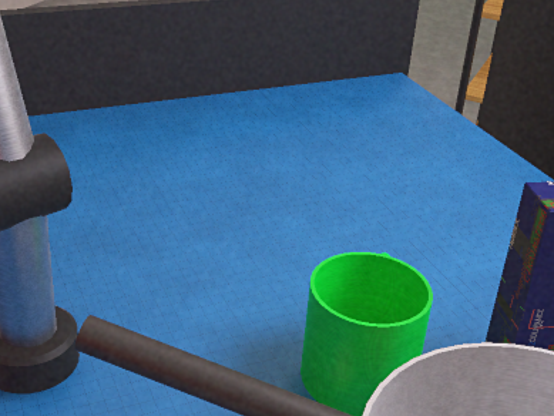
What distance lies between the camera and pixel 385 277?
655 mm

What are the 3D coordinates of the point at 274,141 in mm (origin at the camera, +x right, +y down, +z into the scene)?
(-4, -81, 998)

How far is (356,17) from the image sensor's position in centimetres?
113.7

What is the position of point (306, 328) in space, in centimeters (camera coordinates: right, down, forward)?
(2.2, 9.1, 62.5)

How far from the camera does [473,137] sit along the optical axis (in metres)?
1.045

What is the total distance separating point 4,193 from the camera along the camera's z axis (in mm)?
526

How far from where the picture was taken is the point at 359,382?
60.2 cm

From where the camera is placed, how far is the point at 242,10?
106.0 cm

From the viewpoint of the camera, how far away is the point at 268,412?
45.7cm

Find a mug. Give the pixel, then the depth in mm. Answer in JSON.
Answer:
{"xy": [355, 346], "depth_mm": 586}

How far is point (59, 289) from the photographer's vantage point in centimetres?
72.4
